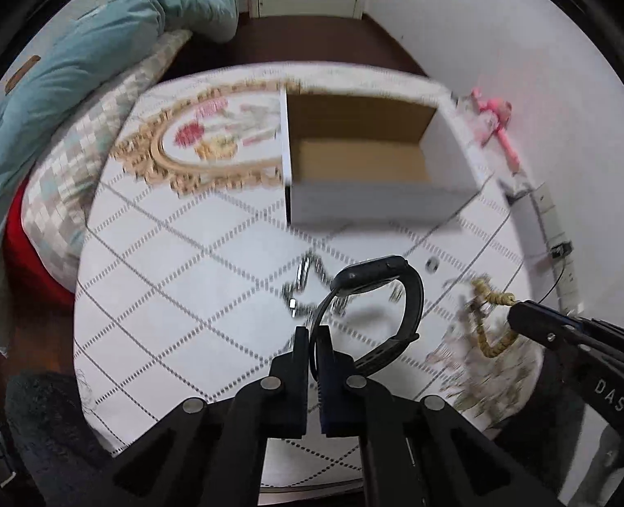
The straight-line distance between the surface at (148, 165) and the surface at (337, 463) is 41.1 cm.
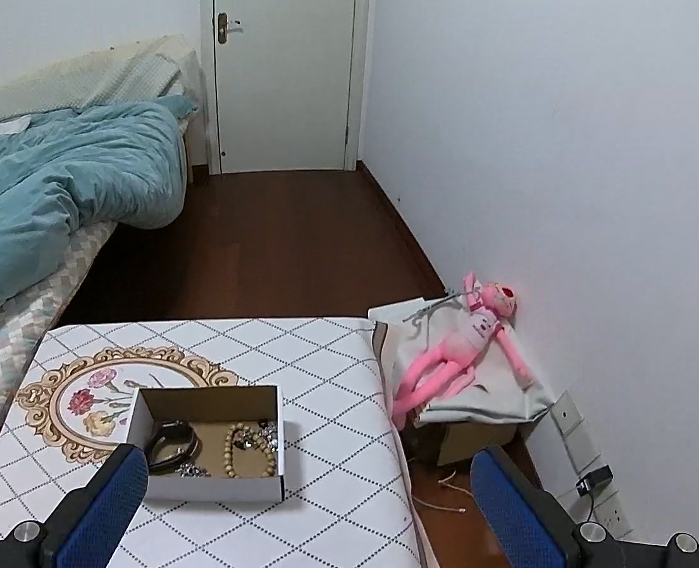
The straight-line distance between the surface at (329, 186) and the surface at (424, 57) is 104.7 cm.
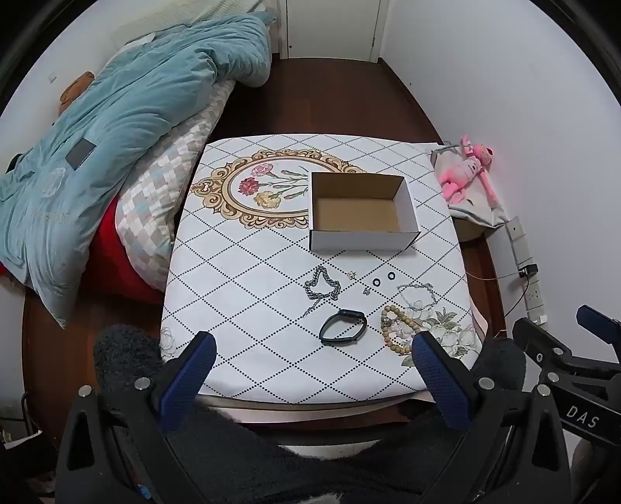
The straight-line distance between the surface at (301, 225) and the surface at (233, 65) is 70.5 cm.
